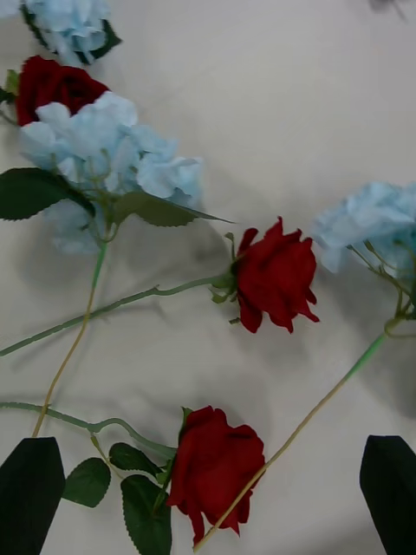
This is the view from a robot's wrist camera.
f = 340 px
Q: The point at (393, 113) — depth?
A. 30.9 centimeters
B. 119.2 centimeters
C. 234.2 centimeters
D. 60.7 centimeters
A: A
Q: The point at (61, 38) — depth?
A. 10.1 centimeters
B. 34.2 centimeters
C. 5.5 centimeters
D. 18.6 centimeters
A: B
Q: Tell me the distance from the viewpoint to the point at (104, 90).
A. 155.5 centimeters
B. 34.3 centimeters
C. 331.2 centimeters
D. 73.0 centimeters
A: B
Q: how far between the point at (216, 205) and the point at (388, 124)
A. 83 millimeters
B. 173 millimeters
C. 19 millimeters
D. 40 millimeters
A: B
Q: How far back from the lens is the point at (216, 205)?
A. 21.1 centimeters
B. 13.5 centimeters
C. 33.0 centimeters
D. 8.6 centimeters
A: C
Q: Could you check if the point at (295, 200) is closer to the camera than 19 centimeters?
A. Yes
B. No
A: B
